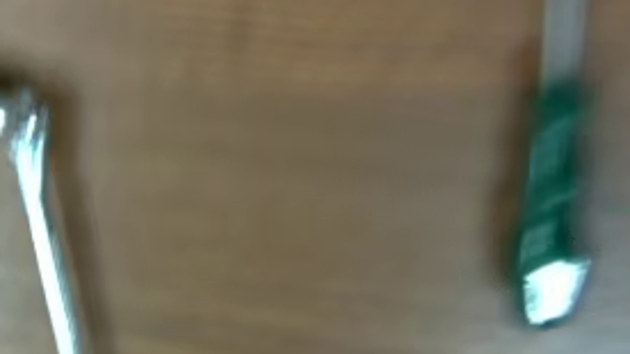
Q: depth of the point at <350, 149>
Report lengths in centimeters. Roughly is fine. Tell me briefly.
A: I'd estimate 23 cm.
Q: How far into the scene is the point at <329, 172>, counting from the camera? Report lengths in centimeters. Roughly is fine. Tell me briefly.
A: I'd estimate 23 cm.
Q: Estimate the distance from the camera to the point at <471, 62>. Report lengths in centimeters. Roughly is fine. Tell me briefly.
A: Approximately 22 cm.
